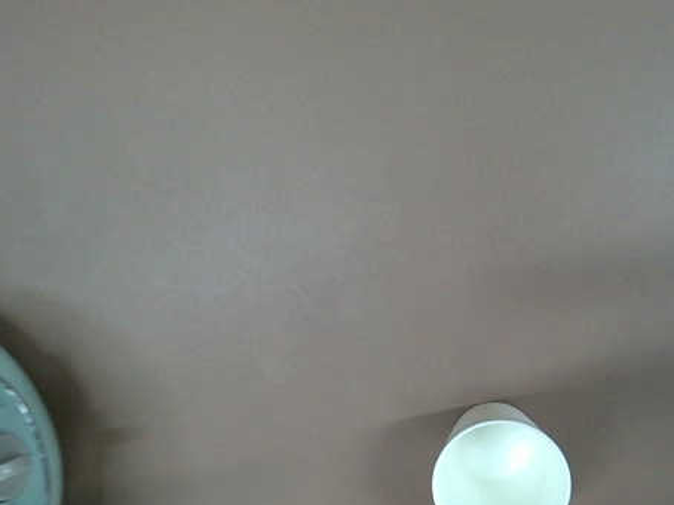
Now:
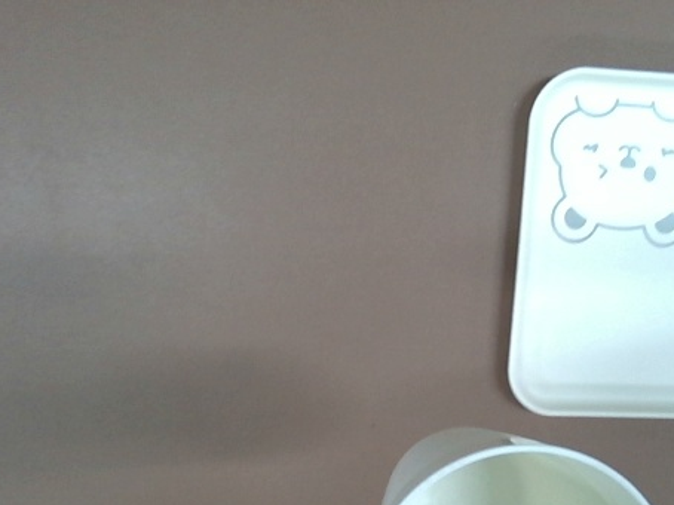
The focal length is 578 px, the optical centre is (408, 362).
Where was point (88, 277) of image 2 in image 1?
[471, 186]
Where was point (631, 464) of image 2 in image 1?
out of view
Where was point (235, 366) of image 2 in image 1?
[622, 254]
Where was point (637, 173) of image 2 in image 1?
out of view
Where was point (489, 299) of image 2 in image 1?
out of view
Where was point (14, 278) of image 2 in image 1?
[400, 201]
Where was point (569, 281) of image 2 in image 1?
out of view
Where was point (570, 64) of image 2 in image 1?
out of view
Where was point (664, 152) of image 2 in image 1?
out of view
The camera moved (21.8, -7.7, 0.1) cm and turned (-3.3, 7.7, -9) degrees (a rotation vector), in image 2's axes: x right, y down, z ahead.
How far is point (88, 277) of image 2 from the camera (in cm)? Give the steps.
Same point in image 1: (471, 186)
Lens distortion: small
With the camera's turn undone = (471, 186) rotated by (3.3, -7.7, 9) degrees = (423, 157)
Disparity in x = 423 − 88 = 335 px
Pixels from centre = 423 − 408 = 15 px
Depth = (focal length × move right − pixels from centre × move ahead) ÷ disparity = (578 × 21.8 − 15 × 0.1) ÷ 335 = (12600.4 − 1.5) ÷ 335 = 12598.9 ÷ 335 = 37.6 cm
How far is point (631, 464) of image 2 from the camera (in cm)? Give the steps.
Same point in image 1: out of view, so can't triangulate
Estimated depth ≈ 42.2 cm
